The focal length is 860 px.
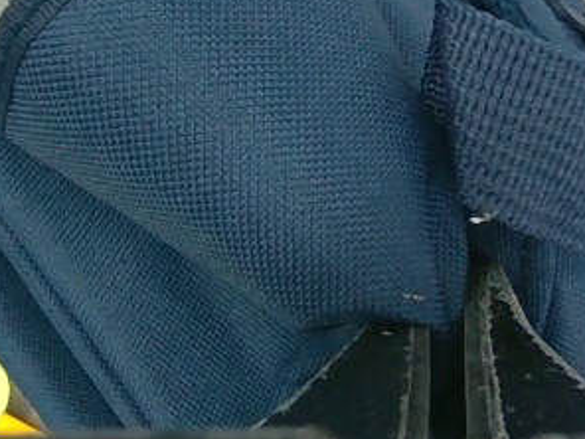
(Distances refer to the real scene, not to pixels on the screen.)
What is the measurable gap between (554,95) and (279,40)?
0.040 meters

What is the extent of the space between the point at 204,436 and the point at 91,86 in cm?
8.3

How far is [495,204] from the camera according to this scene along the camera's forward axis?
0.399ft

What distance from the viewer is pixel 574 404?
0.082 meters

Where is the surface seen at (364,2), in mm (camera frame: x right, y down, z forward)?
(11, -31, 122)

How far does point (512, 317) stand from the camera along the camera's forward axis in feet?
0.364

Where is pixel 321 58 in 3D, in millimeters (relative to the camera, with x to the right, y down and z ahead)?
(4, -22, 117)

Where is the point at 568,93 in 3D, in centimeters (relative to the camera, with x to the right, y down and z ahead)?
(4.1, -1.8, 12.0)

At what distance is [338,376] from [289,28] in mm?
48

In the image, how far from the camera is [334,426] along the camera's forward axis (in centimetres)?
8.1

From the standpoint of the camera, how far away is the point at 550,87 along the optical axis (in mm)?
119

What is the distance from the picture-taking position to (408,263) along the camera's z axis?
116 millimetres

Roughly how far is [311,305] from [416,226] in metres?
0.018

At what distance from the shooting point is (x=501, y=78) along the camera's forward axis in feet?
0.384

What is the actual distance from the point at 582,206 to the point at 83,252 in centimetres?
7.9

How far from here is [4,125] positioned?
0.120 m

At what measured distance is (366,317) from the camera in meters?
0.116
